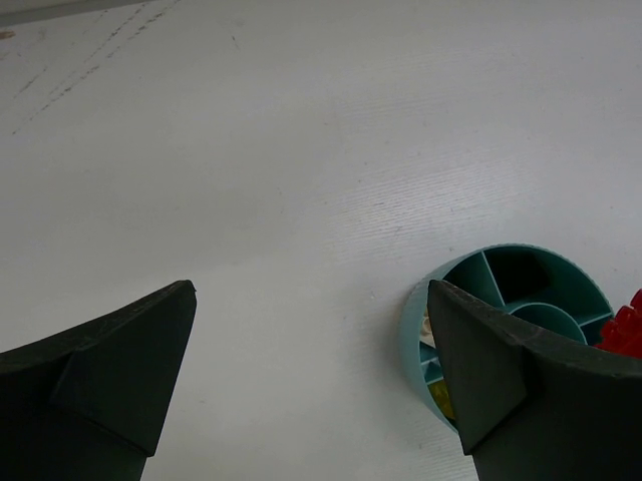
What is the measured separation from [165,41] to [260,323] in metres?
0.306

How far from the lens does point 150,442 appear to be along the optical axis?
0.114m

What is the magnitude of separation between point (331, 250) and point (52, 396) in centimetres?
30.6

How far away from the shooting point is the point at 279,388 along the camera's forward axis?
0.350m

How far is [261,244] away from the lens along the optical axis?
372mm

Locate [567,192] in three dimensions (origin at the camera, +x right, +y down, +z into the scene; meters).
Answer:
(0.245, -0.054, 0.392)

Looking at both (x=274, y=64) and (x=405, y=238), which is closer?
(x=405, y=238)

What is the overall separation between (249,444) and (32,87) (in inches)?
15.99

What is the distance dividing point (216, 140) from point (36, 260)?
0.659 ft

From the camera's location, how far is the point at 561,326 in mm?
262

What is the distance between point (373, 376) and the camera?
1.165ft

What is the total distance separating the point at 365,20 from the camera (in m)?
0.417

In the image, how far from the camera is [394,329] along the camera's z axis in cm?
36.3

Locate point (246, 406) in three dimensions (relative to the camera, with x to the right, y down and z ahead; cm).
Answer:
(-6.9, 14.2, 34.7)

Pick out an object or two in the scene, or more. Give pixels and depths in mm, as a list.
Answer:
- dish (413, 320): 286 mm

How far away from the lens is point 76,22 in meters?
0.404

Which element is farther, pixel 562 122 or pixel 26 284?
pixel 562 122
